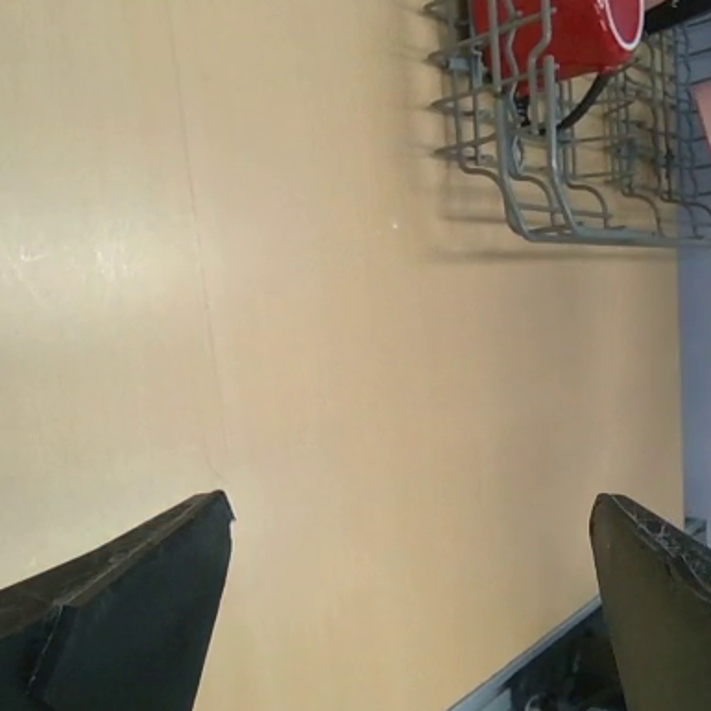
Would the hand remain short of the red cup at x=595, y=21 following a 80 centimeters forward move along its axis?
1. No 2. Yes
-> 1. No
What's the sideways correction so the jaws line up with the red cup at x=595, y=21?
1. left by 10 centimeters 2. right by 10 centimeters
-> 2. right by 10 centimeters
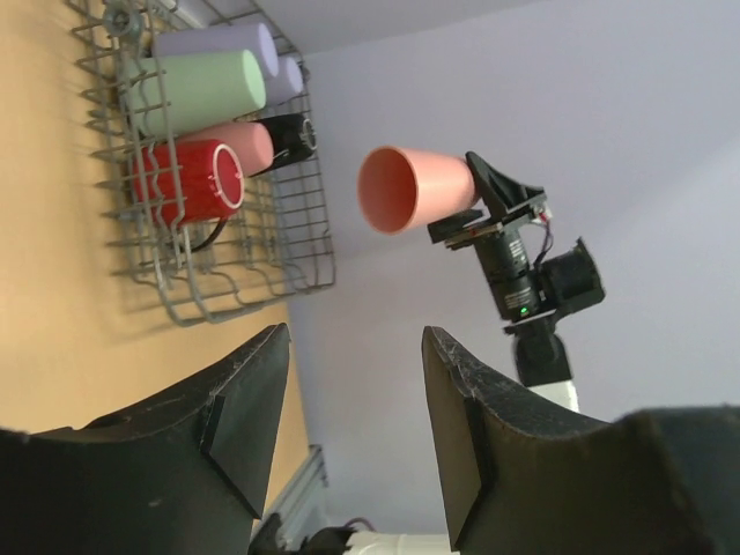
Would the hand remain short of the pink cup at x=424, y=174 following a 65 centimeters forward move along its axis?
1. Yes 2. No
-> 2. No
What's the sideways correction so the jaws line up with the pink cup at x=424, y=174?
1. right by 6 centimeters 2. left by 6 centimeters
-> 1. right by 6 centimeters
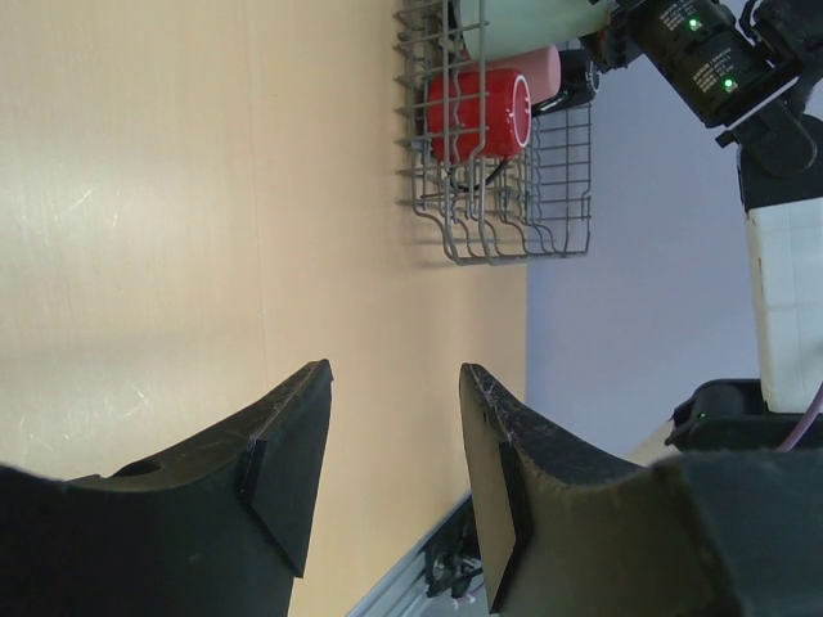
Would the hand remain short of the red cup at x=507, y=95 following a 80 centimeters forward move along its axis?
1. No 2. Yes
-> 1. No
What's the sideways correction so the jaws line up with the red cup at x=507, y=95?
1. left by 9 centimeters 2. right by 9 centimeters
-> 2. right by 9 centimeters
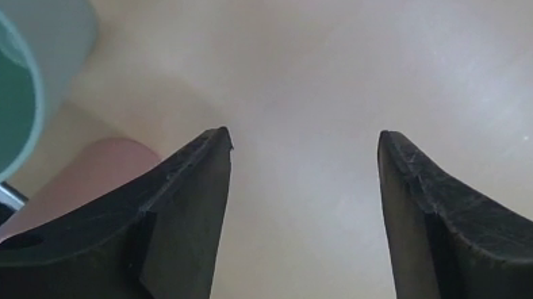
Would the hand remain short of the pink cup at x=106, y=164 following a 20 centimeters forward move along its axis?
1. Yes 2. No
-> 2. No
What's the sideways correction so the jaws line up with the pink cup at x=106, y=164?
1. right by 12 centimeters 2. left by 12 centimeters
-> 2. left by 12 centimeters
